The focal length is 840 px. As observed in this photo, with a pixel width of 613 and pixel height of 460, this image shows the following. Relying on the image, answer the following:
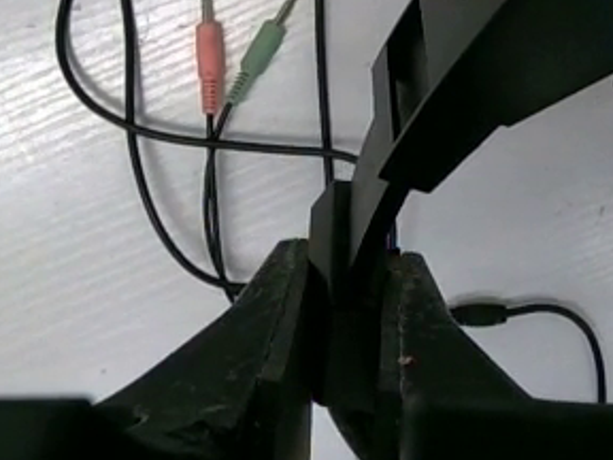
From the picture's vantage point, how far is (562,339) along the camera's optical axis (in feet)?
1.118

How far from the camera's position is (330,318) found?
12.8 cm

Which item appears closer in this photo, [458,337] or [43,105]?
[458,337]

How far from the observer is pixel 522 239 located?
330mm

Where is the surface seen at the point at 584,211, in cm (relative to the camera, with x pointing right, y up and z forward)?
(11.1, 0.7, 32.6)

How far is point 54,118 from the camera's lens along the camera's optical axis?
0.321m

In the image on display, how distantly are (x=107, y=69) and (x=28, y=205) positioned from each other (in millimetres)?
61

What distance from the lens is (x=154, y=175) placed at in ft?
1.071

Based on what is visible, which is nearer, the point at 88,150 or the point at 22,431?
the point at 22,431

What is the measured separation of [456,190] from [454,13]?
0.220m

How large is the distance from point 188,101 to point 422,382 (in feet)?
0.807

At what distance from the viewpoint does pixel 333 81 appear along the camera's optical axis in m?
0.315

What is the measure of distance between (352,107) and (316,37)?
0.098 feet

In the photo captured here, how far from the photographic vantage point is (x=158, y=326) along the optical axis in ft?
1.124

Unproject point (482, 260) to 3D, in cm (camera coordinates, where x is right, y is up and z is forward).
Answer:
(7.1, -1.2, 33.3)

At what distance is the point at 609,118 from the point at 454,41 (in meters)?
0.233

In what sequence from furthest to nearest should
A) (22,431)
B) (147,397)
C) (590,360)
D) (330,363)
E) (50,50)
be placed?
(590,360) > (50,50) > (330,363) > (147,397) > (22,431)

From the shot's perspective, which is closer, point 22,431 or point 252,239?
point 22,431

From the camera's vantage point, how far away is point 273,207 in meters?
0.329

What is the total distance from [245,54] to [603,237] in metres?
0.159

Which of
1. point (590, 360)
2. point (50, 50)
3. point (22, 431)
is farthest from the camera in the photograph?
point (590, 360)

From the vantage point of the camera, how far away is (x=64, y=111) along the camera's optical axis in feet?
1.052

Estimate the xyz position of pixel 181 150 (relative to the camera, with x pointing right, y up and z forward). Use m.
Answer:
(-0.047, 0.031, 0.324)
